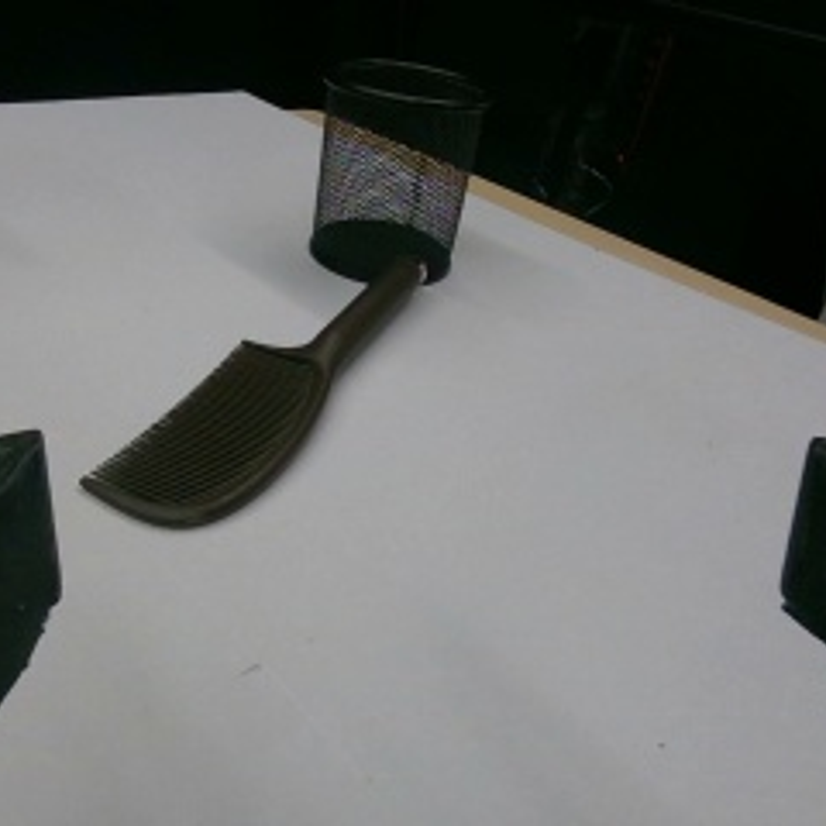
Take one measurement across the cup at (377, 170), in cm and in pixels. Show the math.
True size ≈ 7.5 cm
Edges: (322, 164), (466, 180)
Apparent size = √((466 - 322)² + (180 - 164)²) = 145 px
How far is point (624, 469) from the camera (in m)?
0.30
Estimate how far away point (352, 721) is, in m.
0.19
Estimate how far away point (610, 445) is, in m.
0.31
